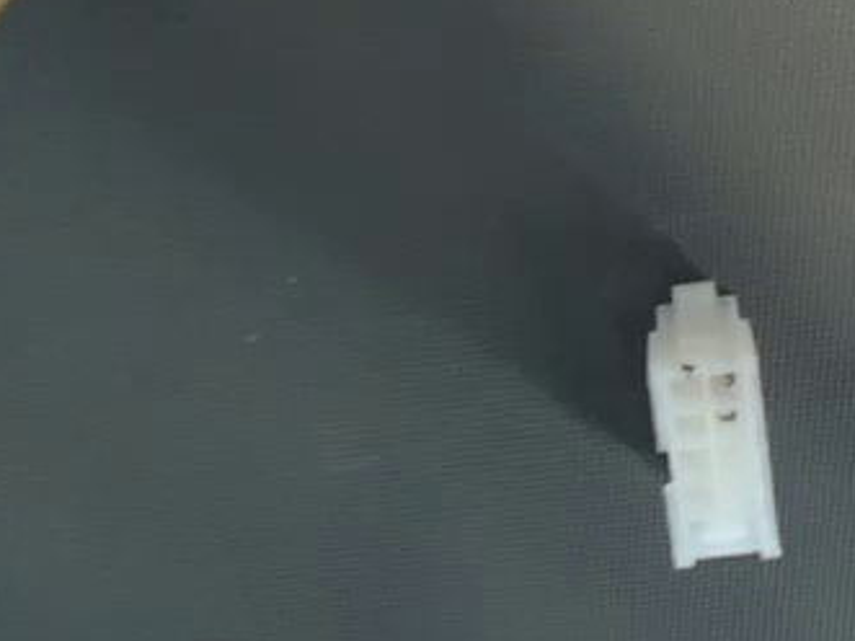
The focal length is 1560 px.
From end to end, how long is the white terminal, in m?
0.033
I'm curious how wide the white terminal is. Measure in m.
0.012
the depth at the white terminal, in m?
0.177
